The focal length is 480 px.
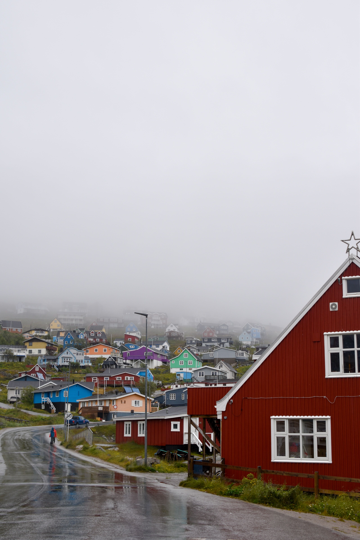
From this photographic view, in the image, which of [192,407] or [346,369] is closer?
[346,369]

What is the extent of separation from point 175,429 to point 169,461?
5463 mm

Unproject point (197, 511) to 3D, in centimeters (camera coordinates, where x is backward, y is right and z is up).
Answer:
(-1419, 53, -717)

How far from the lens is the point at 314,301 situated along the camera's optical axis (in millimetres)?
20734

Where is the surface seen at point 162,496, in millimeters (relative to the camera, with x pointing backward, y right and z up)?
(-17625, -646, -8360)

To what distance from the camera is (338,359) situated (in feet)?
65.4

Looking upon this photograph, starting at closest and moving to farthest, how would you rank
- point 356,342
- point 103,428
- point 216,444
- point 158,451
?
point 356,342 → point 216,444 → point 158,451 → point 103,428

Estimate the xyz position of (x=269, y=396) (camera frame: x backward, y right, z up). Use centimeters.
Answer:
(-2098, 394, -556)

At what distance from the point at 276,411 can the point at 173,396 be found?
197 ft

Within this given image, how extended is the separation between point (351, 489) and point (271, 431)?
374 centimetres

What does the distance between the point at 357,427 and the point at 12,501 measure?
12962mm

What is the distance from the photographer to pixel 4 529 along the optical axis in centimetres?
1075

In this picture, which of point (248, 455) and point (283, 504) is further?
point (248, 455)

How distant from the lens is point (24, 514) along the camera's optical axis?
12.9 metres

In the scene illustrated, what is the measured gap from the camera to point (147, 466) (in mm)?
32219

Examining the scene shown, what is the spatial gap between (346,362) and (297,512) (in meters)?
6.85

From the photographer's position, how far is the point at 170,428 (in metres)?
44.9

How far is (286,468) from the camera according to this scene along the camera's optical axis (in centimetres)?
1995

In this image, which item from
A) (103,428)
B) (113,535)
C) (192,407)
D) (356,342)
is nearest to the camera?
(113,535)

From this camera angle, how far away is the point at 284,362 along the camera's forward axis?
20984mm

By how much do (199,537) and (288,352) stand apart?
38.0ft

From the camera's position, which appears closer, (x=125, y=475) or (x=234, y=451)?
(x=234, y=451)

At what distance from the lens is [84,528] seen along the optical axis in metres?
11.1
